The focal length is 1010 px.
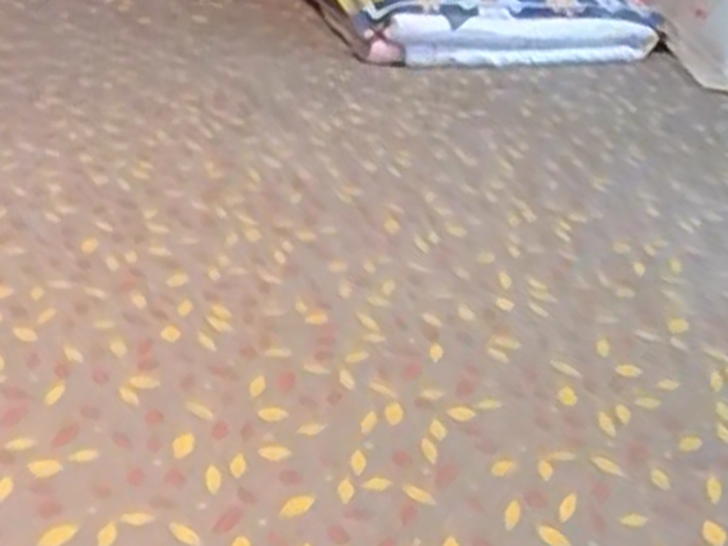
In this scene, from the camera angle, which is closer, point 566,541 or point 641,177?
point 566,541

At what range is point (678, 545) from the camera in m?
0.776

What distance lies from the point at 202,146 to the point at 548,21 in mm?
745

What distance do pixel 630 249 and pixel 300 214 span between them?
0.395 metres

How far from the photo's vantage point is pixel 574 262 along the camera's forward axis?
1.159 metres

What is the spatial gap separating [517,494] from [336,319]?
0.914 feet

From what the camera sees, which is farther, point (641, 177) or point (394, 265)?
point (641, 177)

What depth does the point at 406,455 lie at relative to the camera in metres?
0.837

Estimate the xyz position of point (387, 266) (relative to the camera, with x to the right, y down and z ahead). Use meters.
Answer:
(0.025, -0.007, 1.128)

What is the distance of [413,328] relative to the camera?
39.46 inches

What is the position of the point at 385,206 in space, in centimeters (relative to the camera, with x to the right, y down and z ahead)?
(2.6, -8.2, 124.0)

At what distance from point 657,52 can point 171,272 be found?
1184 mm

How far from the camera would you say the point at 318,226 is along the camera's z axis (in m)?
1.189

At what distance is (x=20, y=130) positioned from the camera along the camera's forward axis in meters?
1.311

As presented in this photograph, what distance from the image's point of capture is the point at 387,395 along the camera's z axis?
90.0 centimetres

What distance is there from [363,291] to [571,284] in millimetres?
233

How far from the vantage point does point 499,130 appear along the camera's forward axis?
4.917 feet

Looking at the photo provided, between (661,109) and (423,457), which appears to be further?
(661,109)

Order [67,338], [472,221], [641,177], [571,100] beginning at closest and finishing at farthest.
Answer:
1. [67,338]
2. [472,221]
3. [641,177]
4. [571,100]

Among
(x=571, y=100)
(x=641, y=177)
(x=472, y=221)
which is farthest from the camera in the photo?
(x=571, y=100)

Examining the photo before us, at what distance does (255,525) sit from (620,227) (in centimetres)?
70.6

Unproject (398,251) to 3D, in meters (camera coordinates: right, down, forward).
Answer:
(0.039, -0.025, 1.160)

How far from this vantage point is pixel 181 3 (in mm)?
1827
